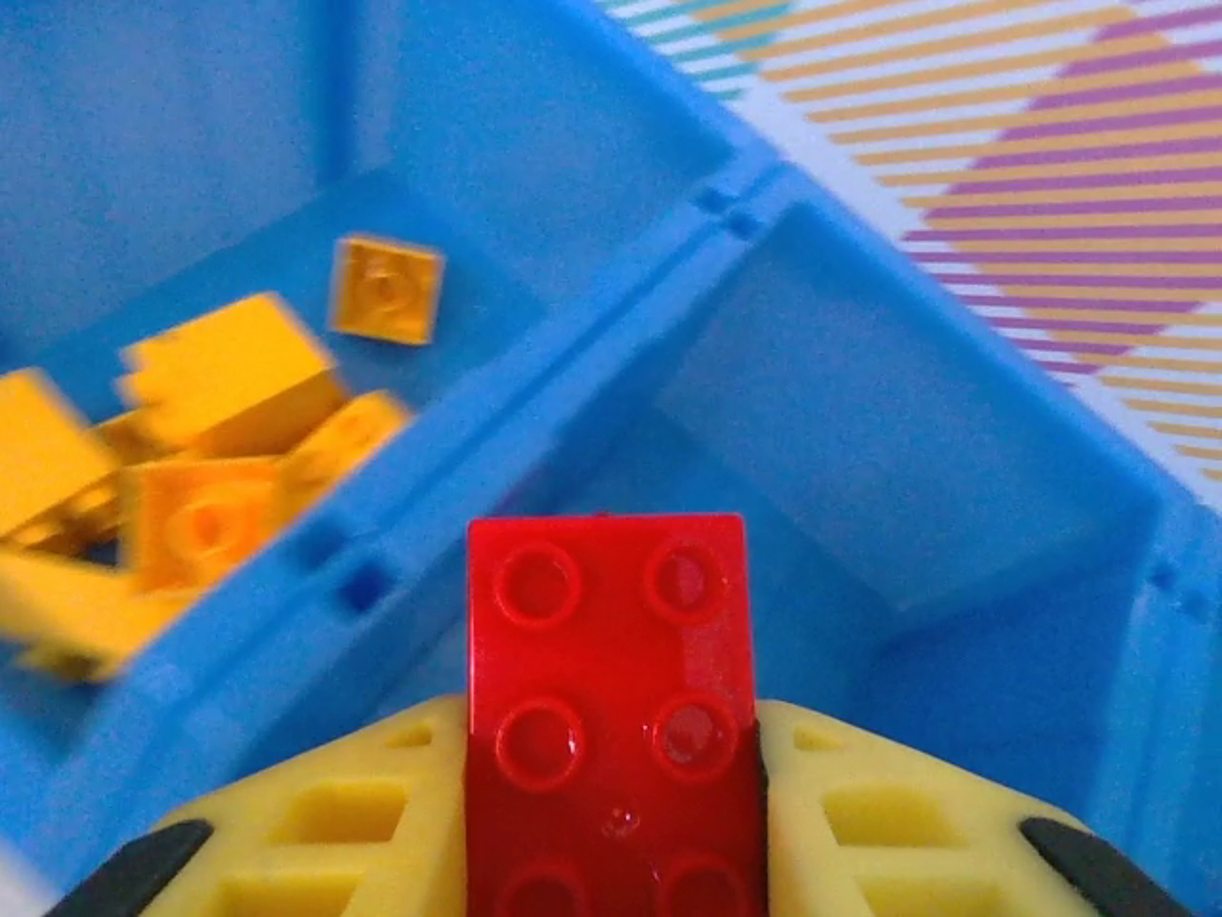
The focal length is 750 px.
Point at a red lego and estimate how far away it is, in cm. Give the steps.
Location: (617, 788)
Opposite edges: (470, 716), (755, 716)
Size in the image = 755 - 470 = 285 px
Physical size ~ 3.0 cm
Depth = focal length * physical size / size in the image = 750 * 3.0 / 285 = 7.9 cm
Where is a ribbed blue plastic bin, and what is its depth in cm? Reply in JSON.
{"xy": [676, 333], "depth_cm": 19.2}
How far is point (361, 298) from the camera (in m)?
0.261
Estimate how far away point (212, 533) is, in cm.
18.2
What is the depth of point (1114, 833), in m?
0.150
